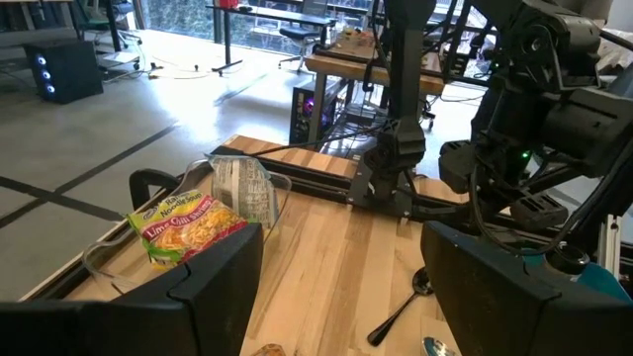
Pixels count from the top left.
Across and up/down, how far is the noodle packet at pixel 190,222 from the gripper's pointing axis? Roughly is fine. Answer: 18 centimetres to the left, then 14 centimetres down
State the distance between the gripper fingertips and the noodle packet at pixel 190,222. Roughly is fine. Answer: 35 centimetres
